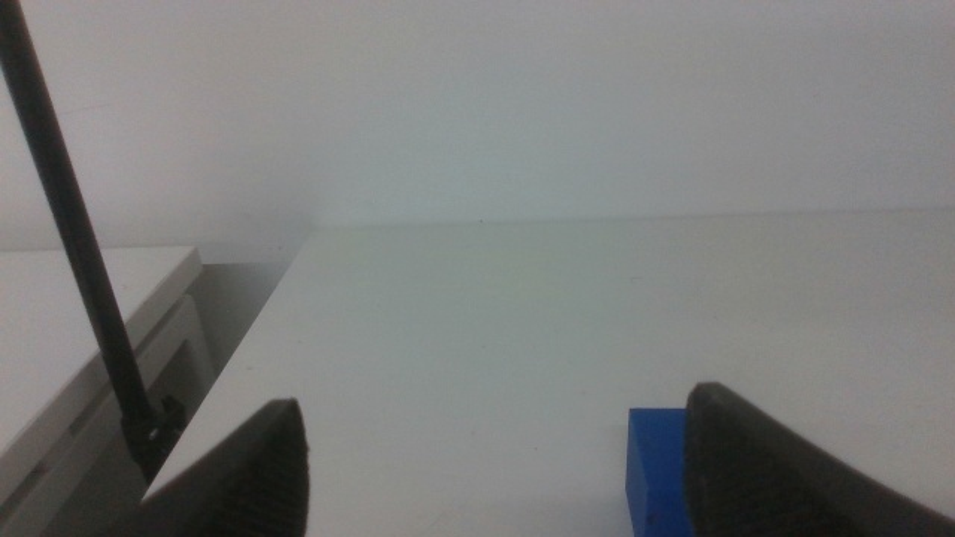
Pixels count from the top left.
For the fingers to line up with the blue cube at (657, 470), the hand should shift 0.068 m right.
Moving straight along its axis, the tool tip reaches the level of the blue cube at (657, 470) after 0.122 m.
